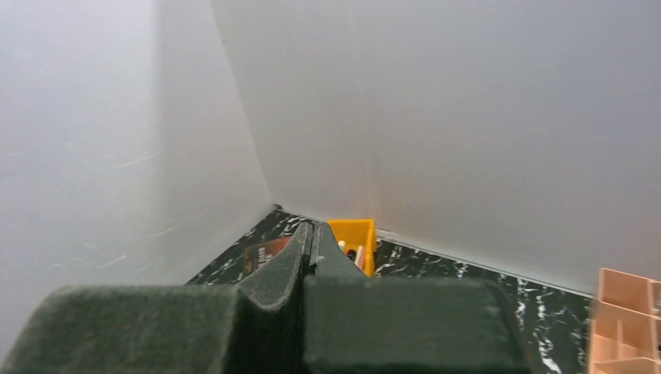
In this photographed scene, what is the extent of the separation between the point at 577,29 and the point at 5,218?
979 mm

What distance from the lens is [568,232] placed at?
2.068 feet

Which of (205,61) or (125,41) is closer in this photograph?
(125,41)

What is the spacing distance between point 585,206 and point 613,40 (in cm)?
27.5

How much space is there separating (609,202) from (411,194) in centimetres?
36.5

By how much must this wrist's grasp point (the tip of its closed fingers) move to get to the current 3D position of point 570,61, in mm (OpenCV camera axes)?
(370, -213, 355)

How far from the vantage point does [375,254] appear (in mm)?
840

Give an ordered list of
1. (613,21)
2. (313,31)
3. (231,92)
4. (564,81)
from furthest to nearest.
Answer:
(231,92), (313,31), (564,81), (613,21)

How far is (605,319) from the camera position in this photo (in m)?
0.542

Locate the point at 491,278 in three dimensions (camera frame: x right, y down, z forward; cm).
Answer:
(34.2, 18.8, 71.7)

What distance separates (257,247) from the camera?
91.5 cm

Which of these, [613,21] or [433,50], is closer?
[613,21]

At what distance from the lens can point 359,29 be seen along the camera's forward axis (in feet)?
2.182

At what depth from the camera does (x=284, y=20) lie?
748mm

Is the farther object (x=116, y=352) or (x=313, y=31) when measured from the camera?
(x=313, y=31)

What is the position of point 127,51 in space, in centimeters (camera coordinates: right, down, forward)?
(-42.3, -28.8, 69.5)

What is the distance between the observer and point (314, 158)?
0.916m

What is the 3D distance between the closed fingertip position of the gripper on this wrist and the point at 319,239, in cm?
3.4

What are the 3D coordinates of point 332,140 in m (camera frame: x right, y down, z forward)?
(0.003, -0.125, 0.850)

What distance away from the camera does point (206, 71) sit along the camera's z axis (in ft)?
2.784

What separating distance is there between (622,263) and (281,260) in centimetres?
75.0

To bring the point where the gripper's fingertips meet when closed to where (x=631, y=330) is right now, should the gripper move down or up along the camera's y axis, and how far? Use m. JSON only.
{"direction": "down", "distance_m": 0.202}

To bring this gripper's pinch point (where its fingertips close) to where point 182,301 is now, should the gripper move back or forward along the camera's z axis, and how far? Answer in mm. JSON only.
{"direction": "back", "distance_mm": 117}

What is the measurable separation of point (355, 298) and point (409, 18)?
0.669 metres

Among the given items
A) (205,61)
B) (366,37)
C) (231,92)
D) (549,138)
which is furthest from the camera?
(231,92)

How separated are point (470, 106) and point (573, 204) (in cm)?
25.5

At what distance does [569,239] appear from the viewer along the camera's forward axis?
637mm
